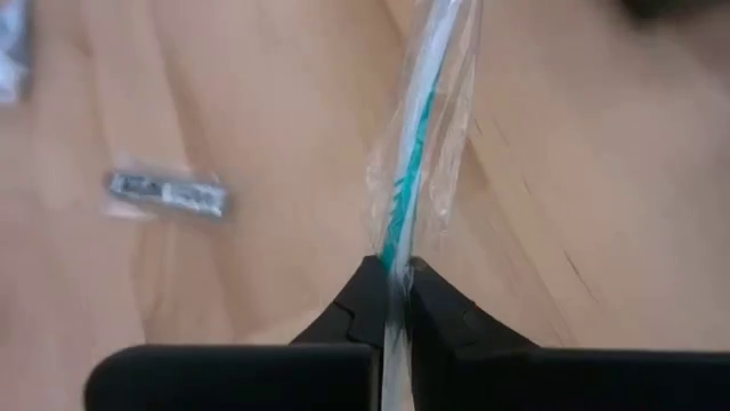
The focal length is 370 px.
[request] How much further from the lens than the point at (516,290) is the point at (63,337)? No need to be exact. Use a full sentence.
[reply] The point at (63,337) is more remote from the camera than the point at (516,290) by 3 cm.
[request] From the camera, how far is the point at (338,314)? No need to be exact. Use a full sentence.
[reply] Measured from the camera, the point at (338,314) is 7 cm away.
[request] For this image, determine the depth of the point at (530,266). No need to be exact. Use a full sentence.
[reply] From the viewpoint of this photo, the point at (530,266) is 16 cm away.
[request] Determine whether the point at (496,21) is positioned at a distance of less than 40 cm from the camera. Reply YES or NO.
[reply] YES
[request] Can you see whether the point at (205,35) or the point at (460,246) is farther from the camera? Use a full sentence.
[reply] Out of the point at (205,35) and the point at (460,246), the one further from the camera is the point at (205,35).
